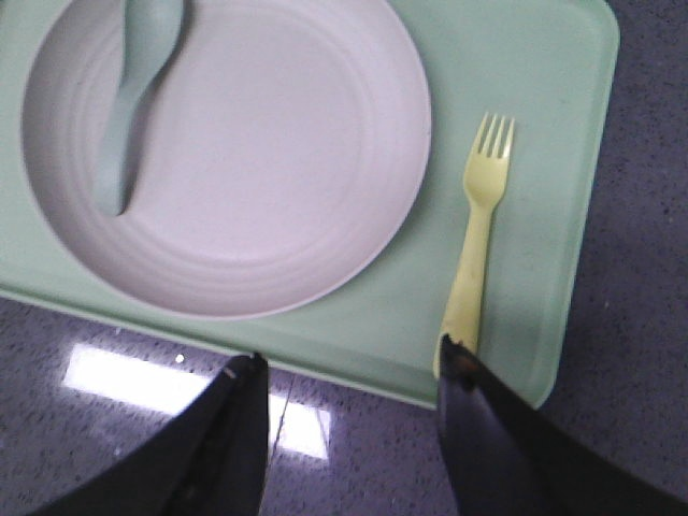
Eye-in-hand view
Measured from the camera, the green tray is 0.325 m away.
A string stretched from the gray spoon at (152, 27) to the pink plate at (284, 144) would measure 0.109 m.
